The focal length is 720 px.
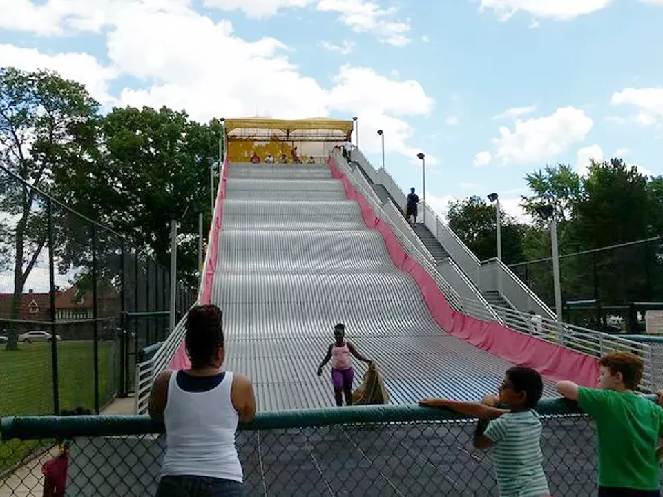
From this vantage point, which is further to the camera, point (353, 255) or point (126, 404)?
point (353, 255)

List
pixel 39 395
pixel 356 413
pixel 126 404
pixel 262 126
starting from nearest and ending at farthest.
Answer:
1. pixel 356 413
2. pixel 39 395
3. pixel 126 404
4. pixel 262 126

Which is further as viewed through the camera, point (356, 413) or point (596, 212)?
point (596, 212)

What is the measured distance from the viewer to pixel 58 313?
9.75m

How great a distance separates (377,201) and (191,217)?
2212 centimetres

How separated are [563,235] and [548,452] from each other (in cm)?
5304

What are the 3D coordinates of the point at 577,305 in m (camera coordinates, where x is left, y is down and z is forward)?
(-5.73, 1.33, 16.84)

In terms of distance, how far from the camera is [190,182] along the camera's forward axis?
46196 mm

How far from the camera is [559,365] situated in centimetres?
1172

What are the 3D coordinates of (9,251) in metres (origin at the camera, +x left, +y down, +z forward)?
(3.19, 0.03, 7.15)

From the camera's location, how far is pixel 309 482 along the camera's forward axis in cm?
641

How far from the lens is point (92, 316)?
36.2ft

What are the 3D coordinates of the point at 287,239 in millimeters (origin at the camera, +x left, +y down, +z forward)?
(1507, -297, 24830)

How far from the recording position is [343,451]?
25.0 ft

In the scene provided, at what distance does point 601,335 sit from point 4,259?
7.76 meters

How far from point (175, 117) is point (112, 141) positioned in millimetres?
5446

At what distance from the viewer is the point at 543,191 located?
74.3m

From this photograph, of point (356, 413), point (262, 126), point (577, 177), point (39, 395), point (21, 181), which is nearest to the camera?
point (356, 413)

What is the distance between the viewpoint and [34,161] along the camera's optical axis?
40.0 metres

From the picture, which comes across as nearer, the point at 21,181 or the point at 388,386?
the point at 21,181

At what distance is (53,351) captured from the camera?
846cm

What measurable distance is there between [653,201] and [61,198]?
4161 centimetres

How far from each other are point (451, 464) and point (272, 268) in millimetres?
15882
